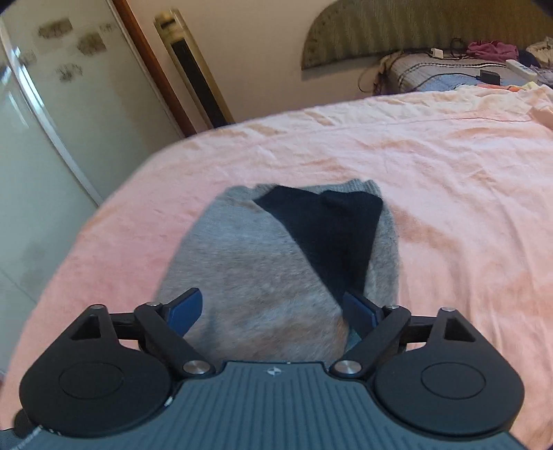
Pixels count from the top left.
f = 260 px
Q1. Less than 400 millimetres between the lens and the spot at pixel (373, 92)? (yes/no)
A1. no

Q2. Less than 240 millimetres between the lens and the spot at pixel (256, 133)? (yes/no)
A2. no

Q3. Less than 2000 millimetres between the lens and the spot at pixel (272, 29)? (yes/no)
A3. yes

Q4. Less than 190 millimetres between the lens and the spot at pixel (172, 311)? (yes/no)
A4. yes

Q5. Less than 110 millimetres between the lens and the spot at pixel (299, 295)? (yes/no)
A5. no

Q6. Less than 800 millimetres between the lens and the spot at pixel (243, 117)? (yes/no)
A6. no

